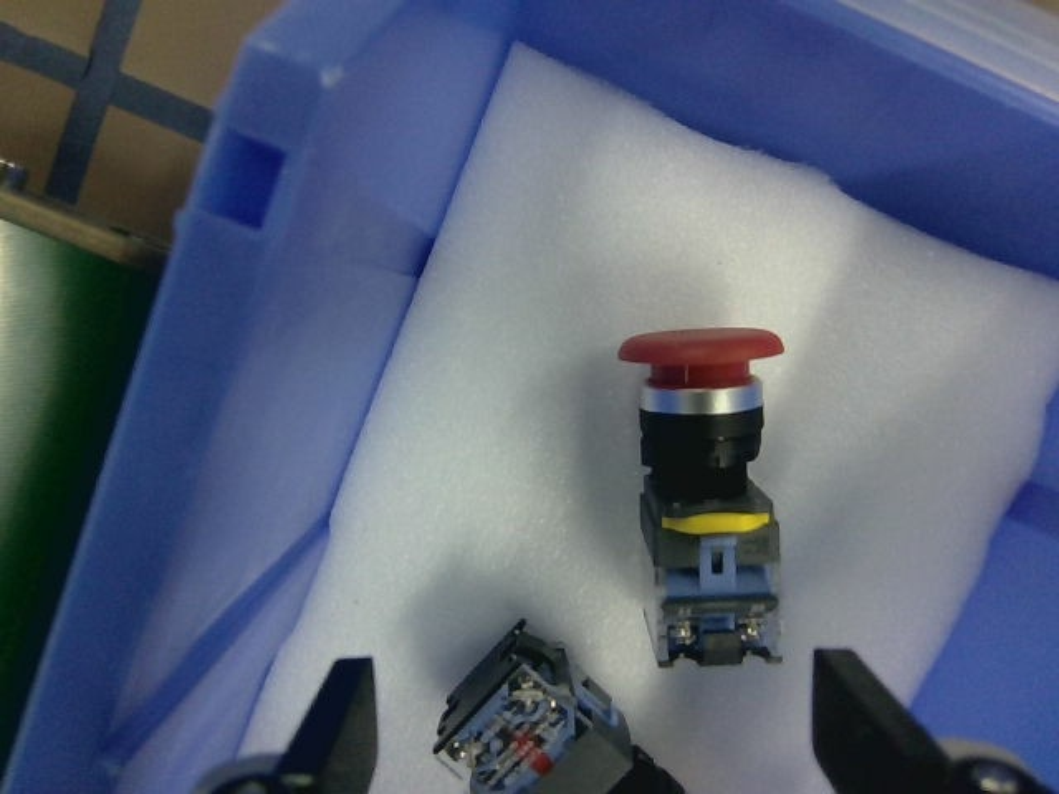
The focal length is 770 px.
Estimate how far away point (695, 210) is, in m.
0.205
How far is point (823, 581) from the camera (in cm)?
21.9
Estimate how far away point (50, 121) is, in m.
0.228
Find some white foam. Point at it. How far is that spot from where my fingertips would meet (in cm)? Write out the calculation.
Where the fingertips would meet: pixel (589, 674), depth: about 16.0 cm
White foam: pixel (604, 224), depth: about 20.6 cm
Ahead = object depth - fingertip depth = 20.6 - 16.0 = 4.6 cm
Right of the fingertips: about 0.7 cm
Down from the fingertips: about -10.4 cm
Distance = sqrt(ahead^2 + right^2 + down^2) = sqrt(4.6^2 + 0.7^2 + (-10.4)^2) = 11.4 cm
